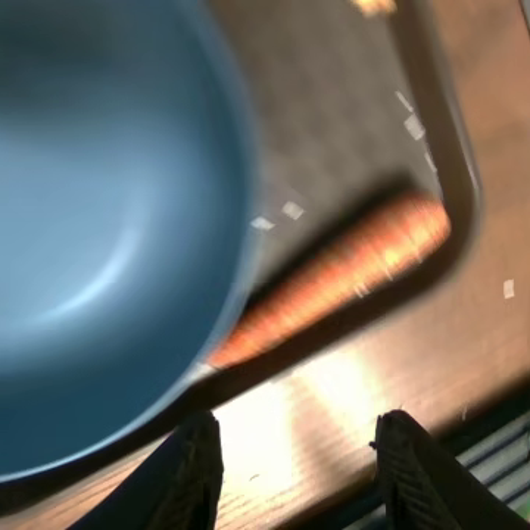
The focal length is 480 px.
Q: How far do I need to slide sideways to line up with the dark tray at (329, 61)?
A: Right: 1.5 centimeters
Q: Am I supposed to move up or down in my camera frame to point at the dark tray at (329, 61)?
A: Up
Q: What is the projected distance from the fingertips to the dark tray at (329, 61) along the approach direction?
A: 15.9 centimeters
